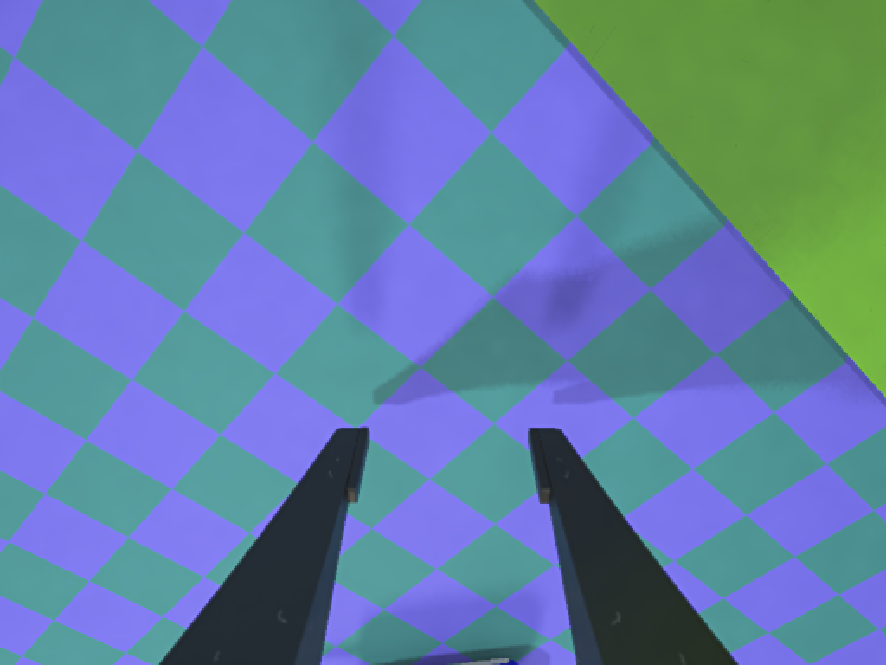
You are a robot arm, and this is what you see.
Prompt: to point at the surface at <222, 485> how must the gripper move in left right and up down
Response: Just 0.072 meters to the left and 0.031 meters down.

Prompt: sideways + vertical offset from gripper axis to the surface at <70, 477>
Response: 0.120 meters to the left and 0.027 meters down in the gripper's own frame.

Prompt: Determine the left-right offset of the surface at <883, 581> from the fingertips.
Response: 0.156 meters to the right to line up with the surface at <883, 581>.

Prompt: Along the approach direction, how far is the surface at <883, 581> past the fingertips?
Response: 0.013 meters along the approach axis.

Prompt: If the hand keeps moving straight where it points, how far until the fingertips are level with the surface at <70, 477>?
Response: About 0.011 meters along the axis.

